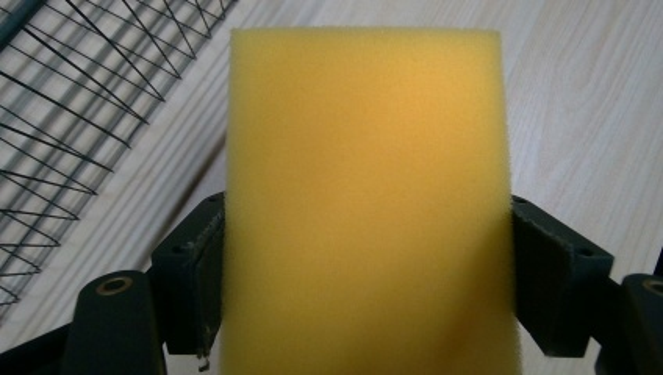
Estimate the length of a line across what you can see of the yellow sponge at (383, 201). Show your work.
Physical size ~ 6.7 cm
Edges: (227, 201), (508, 201)
Size in pixels = 508 - 227 = 281 px
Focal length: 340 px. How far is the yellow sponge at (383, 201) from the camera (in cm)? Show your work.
Distance = focal length * physical size / size in pixels = 340 * 6.7 / 281 = 8.1 cm
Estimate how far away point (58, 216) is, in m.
0.151
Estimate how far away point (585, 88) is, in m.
0.183
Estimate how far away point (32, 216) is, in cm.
15.3
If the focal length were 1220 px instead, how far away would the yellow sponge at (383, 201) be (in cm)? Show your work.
Distance = focal length * physical size / size in pixels = 1220 * 6.7 / 281 = 29.1 cm
